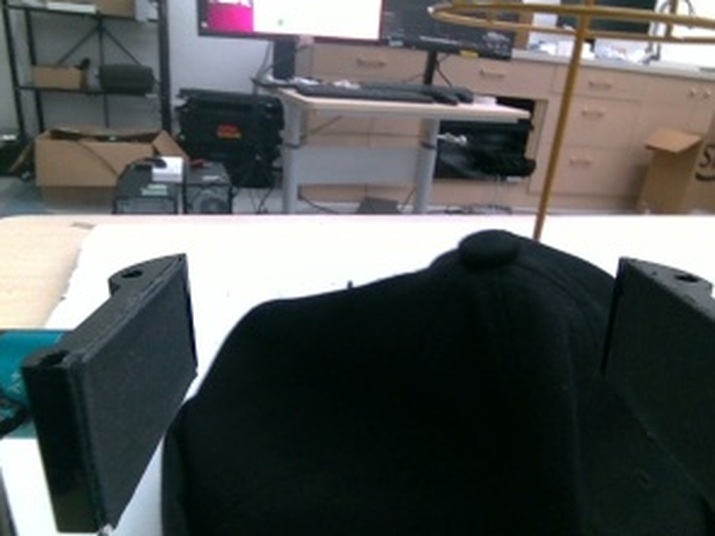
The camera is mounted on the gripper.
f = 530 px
<question>Give me the range from the camera to the spot at (x=704, y=141).</question>
<answer>269.6 cm</answer>
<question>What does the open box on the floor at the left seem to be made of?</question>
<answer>It seems to be made of cardboard.</answer>
<question>What's the distance from my viewpoint to the spot at (x=590, y=141)?</question>
<answer>293.1 cm</answer>
<question>distance from camera to the cap at pixel (x=440, y=377)?</question>
<answer>13.6 cm</answer>
<question>Depth order question: does the spot at (x=353, y=368) come after the spot at (x=25, y=155) going away from the camera?</question>
<answer>no</answer>
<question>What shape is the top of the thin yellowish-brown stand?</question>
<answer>It is a round ring.</answer>
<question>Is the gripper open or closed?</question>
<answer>It is open.</answer>
